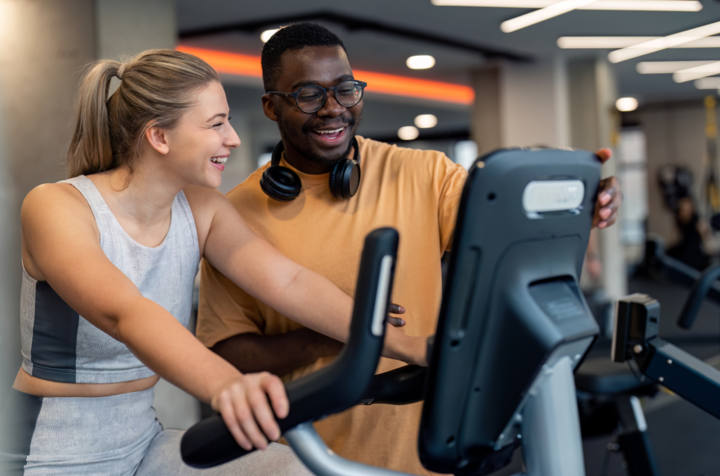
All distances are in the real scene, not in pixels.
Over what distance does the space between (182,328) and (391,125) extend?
36.6ft

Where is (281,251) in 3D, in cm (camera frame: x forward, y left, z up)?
(125, 16, -3)

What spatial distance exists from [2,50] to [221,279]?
1610 millimetres

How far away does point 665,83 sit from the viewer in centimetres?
851

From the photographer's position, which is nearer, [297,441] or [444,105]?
[297,441]

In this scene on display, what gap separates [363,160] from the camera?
1.35 m

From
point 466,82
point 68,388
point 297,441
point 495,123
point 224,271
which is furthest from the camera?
point 466,82

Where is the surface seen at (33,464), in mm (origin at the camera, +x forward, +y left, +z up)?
(956, 516, -359)

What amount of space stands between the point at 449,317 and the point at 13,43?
8.27 ft

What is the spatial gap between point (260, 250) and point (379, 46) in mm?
4753

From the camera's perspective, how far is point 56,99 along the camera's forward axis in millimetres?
2787

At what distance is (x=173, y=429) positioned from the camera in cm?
113

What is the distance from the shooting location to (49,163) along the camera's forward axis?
2.73 meters

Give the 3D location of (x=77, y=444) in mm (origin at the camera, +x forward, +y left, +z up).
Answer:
(970, 453, -330)

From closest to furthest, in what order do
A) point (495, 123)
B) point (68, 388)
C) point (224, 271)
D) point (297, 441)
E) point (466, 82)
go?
point (297, 441)
point (68, 388)
point (224, 271)
point (495, 123)
point (466, 82)

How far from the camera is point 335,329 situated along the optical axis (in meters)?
1.10

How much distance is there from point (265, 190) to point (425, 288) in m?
0.39

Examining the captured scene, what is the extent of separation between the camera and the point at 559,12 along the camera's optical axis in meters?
4.62

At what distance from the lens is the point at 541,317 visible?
659mm

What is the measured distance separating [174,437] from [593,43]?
575cm

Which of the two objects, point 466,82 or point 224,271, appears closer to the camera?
point 224,271

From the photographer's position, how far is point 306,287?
111cm

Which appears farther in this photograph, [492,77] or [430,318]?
[492,77]
